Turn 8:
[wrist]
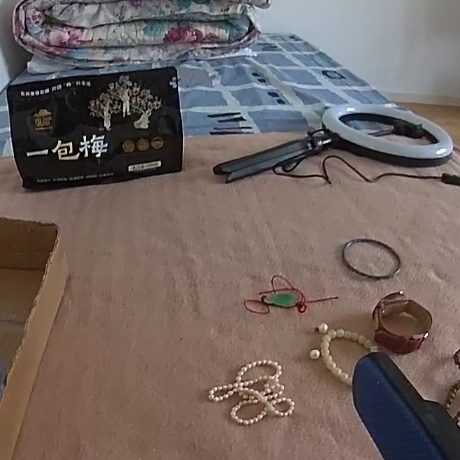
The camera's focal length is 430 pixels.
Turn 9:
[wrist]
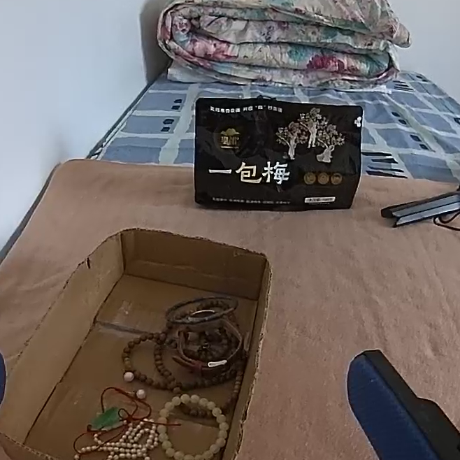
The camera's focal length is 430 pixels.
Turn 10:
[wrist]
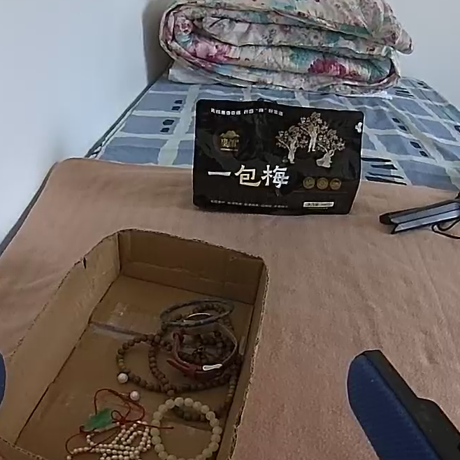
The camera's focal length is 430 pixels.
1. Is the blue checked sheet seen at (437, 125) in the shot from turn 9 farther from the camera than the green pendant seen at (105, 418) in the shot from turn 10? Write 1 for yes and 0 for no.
1
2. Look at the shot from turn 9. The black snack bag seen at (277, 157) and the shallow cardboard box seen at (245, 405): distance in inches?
14.5 inches.
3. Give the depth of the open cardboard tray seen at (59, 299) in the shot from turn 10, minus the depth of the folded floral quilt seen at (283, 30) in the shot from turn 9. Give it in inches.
-28.3 inches.
